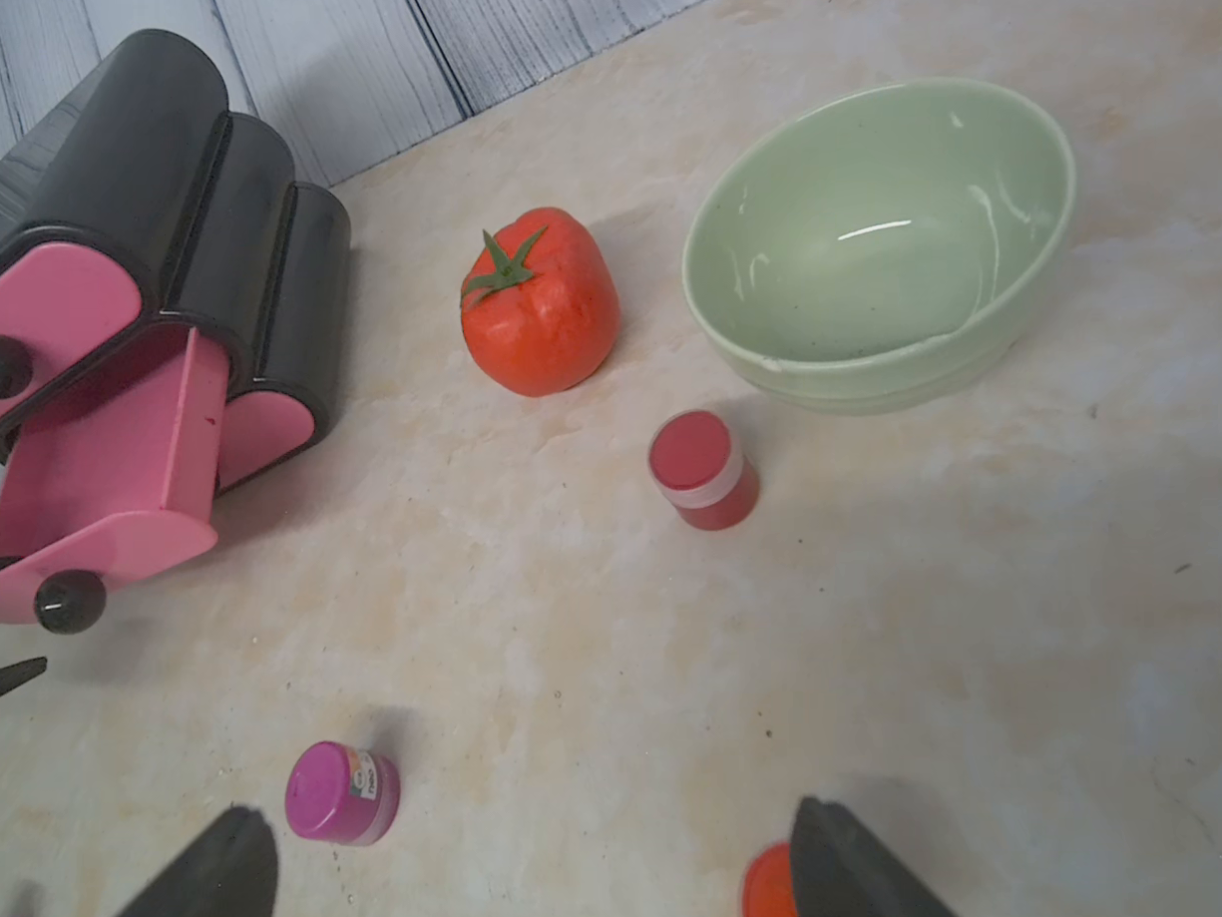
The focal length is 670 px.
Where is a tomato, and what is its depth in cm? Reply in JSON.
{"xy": [538, 289], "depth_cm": 28.6}
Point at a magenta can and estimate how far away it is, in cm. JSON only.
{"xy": [344, 784], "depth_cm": 25.2}
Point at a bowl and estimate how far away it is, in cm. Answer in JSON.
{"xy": [877, 239], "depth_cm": 25.5}
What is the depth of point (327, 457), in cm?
41.2
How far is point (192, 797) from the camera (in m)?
0.338
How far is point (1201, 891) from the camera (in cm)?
15.3
